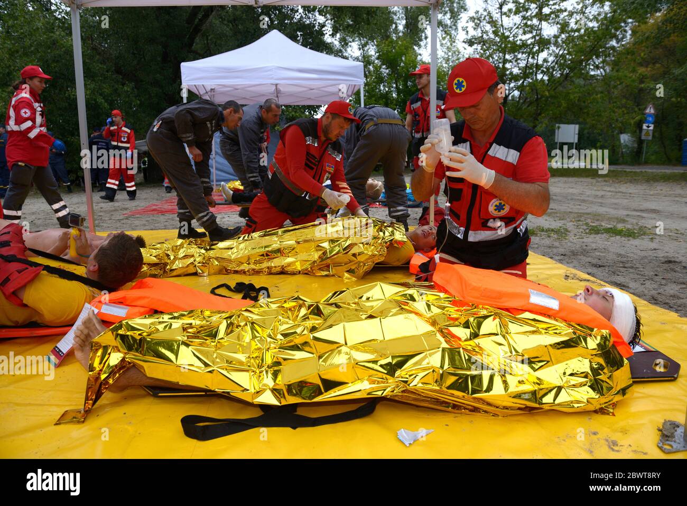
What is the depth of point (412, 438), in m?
1.629
